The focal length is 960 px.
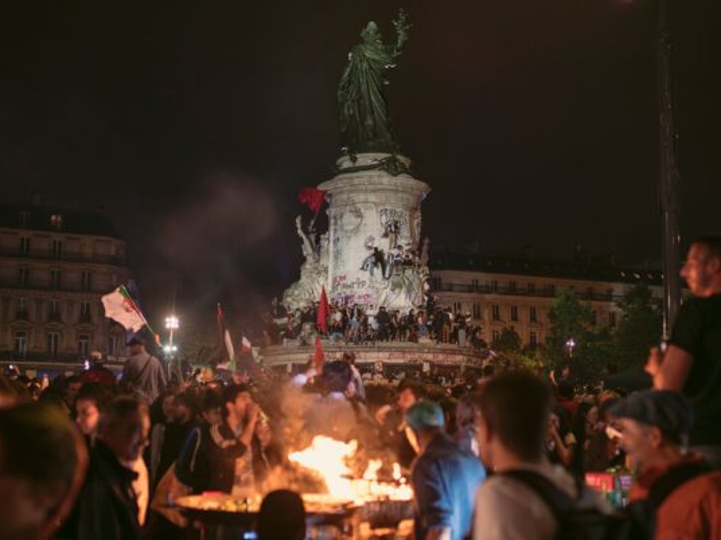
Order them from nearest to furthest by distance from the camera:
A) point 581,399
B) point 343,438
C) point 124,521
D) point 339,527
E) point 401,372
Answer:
1. point 124,521
2. point 339,527
3. point 343,438
4. point 581,399
5. point 401,372

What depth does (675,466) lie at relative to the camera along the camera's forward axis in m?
4.67

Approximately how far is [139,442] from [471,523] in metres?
2.18

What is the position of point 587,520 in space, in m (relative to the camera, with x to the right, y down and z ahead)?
(0.93, 1.03, 3.93)

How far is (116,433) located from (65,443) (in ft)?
8.69

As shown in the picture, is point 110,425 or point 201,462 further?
point 201,462

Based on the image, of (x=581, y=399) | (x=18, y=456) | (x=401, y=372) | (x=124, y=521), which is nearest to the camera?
(x=18, y=456)

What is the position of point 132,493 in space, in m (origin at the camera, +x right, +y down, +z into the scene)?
(-1.35, 1.32, 5.71)

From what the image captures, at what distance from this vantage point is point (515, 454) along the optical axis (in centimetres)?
421

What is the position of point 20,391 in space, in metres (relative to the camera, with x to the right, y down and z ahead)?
(-3.60, 1.29, 10.25)

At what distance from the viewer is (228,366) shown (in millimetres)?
27846

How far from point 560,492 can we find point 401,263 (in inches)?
1714

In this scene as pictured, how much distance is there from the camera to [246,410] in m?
8.65

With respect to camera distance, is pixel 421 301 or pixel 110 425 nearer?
pixel 110 425

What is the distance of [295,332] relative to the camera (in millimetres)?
48123

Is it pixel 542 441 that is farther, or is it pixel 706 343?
pixel 706 343

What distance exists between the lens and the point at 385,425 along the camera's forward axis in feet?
33.1

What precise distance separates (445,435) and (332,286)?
139 ft

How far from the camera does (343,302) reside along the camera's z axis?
47540 millimetres

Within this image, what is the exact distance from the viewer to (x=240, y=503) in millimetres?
7336

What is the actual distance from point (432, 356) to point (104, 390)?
124ft

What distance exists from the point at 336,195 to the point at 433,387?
36244mm

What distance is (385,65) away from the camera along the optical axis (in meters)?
50.6
